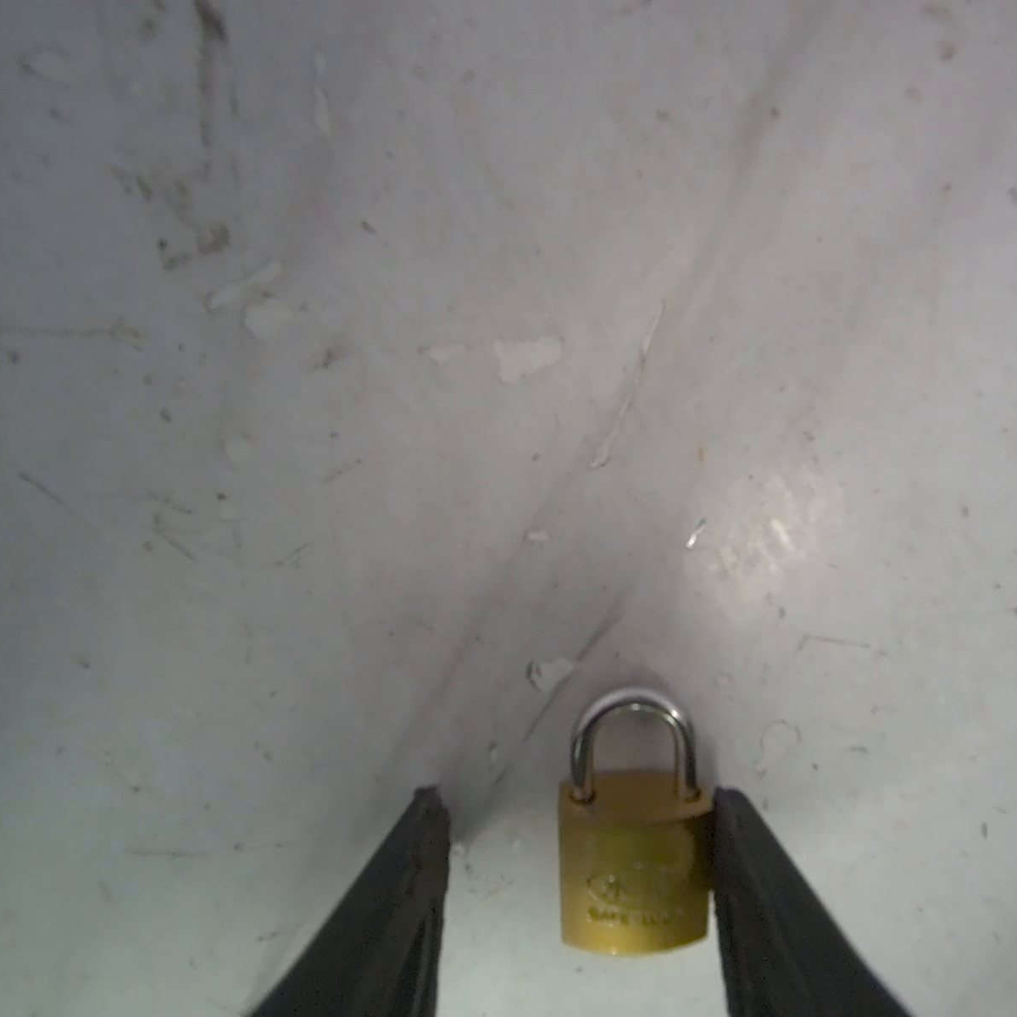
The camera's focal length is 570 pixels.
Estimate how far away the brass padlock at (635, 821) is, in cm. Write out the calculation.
Real size ≈ 2.3 cm
Opposite edges: (558, 821), (709, 821)
Size in the image = 709 - 558 = 151 px
Distance = focal length × real size / size in the image = 570 × 2.3 / 151 = 8.7 cm
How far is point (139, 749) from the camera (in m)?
0.093
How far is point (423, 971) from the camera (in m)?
0.082
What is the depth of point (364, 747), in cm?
9.5
